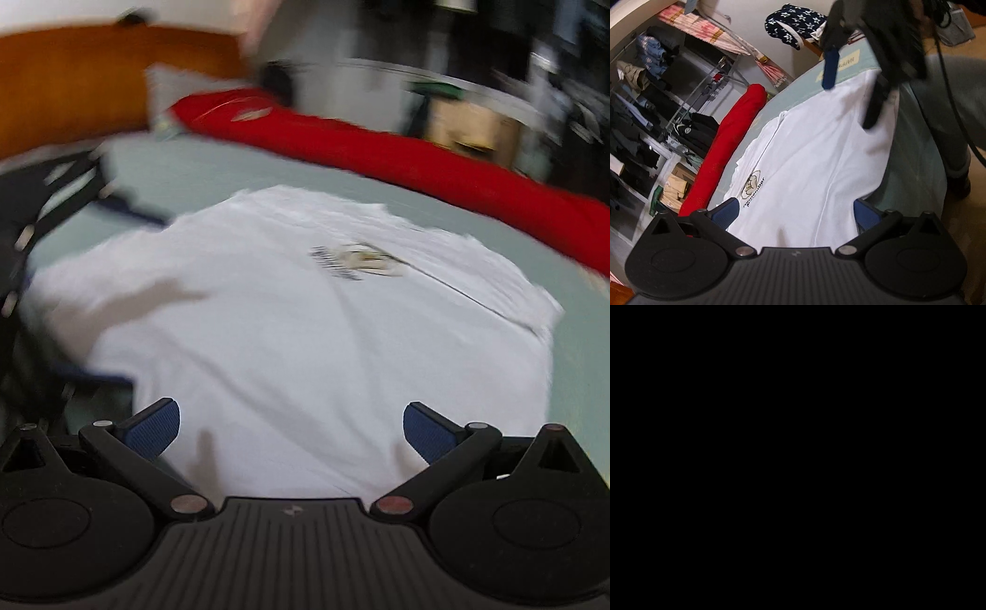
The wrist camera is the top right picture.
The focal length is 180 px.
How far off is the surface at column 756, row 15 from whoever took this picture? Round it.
Relative to the camera, the surface at column 756, row 15 sits at a depth of 127 cm.
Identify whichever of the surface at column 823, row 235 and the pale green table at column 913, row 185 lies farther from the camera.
Between the surface at column 823, row 235 and the pale green table at column 913, row 185, the object deeper in the scene is the surface at column 823, row 235.
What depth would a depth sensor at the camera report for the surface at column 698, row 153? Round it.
The surface at column 698, row 153 sits 161 cm from the camera.
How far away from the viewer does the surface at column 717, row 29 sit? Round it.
Measured from the camera, the surface at column 717, row 29 is 146 cm away.
